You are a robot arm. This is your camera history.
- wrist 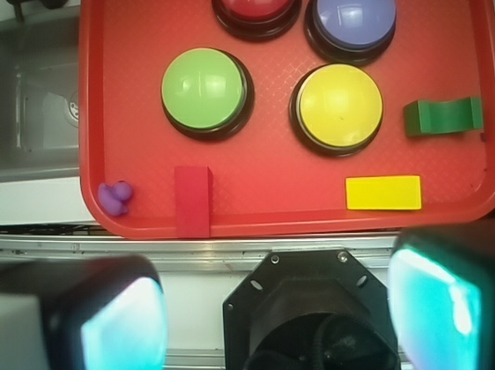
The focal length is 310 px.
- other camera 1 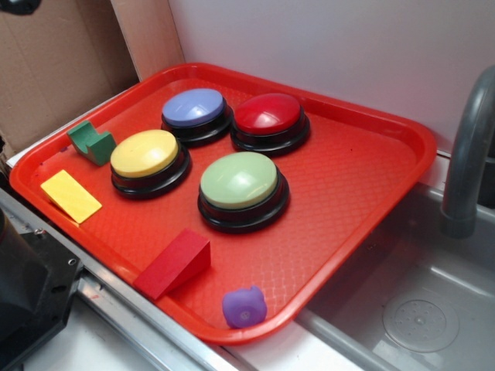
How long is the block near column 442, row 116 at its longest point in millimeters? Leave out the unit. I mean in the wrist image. 68
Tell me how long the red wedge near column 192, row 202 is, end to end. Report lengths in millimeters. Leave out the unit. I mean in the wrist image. 64
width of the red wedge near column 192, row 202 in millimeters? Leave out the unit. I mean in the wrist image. 31
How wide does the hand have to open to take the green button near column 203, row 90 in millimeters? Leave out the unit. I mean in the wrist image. 73
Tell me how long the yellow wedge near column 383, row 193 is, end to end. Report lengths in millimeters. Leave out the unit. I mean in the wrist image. 66
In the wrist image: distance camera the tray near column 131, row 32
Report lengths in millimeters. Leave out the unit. 302
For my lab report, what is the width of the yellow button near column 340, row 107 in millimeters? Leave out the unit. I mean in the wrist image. 75
